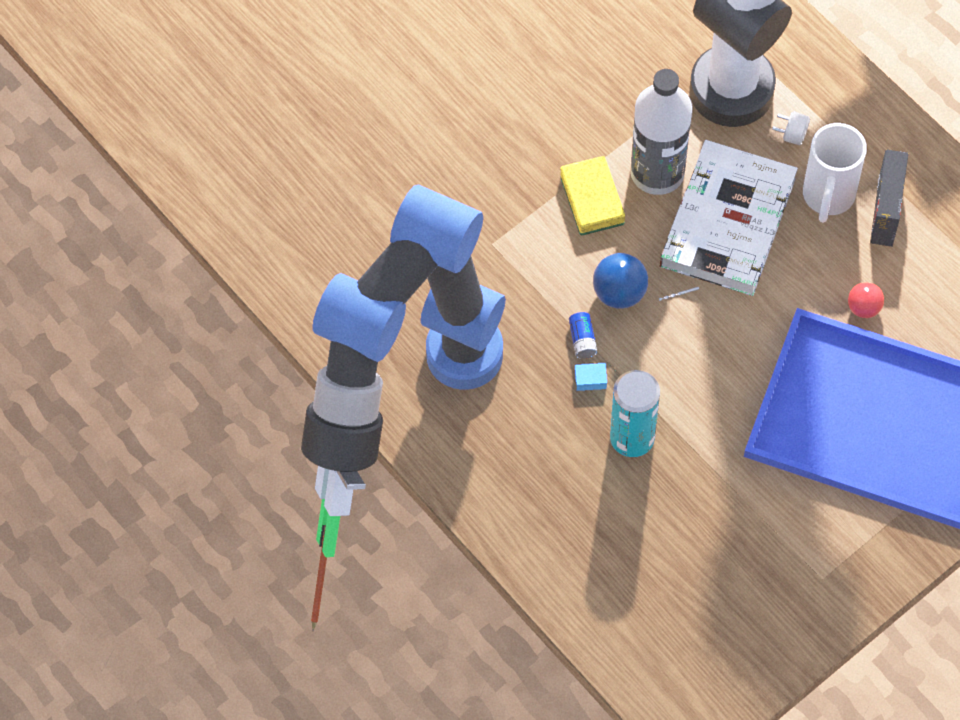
Q1. Any idea how far the box located at (889,198) is from the sponge located at (592,196), in feet?
A1. 1.2

Q2. Any idea how far the block located at (590,377) is from the can located at (634,413), in feet?
A2. 0.5

Q3. Any idea how far the surface at (89,7) is from the surface at (475,334), in feet?
A3. 2.4

